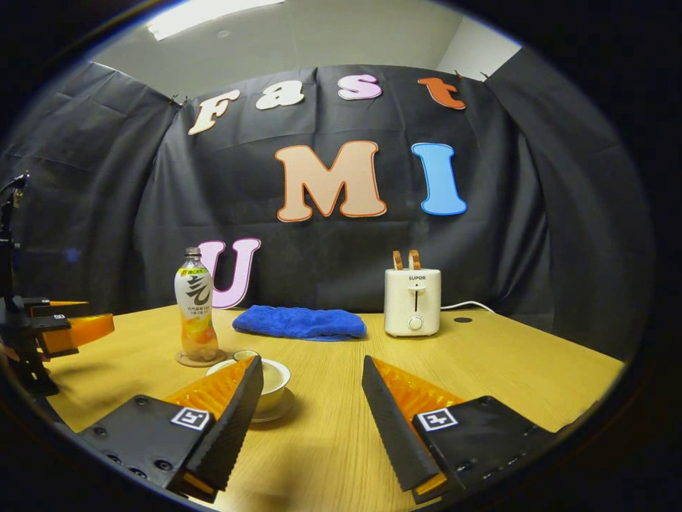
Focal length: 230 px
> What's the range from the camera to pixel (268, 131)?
81.7 cm
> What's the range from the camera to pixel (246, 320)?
49.3 cm
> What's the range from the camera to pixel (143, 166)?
82.8 cm
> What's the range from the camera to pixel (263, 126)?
82.4 cm
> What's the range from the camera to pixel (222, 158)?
83.5 cm
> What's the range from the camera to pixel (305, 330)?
48.0 cm
